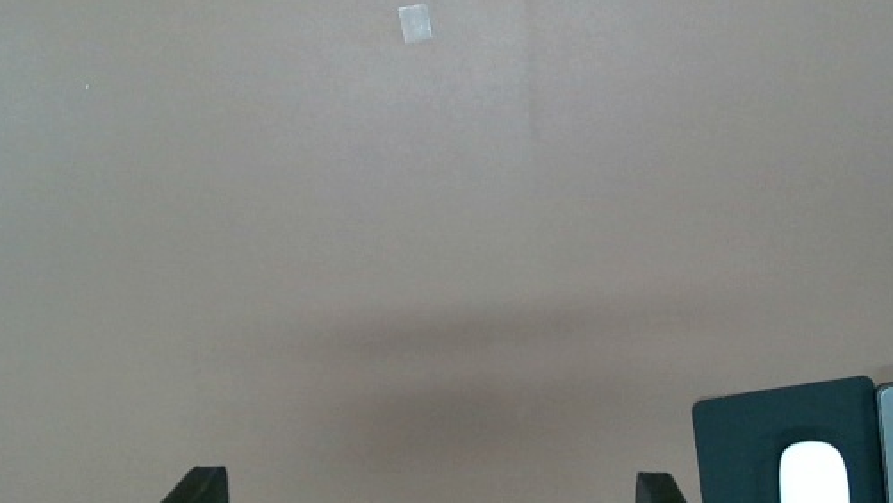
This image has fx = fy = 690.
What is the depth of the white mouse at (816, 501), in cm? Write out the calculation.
Real span ≈ 6.0 cm
Edge pixels: (781, 501), (849, 501)
Span in pixels = 849 − 781 = 68 px
Distance = focal length × real span / span in pixels = 690 × 6.0 / 68 = 60.9 cm
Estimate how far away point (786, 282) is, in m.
0.601
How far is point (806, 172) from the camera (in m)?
0.591
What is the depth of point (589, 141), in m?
0.590
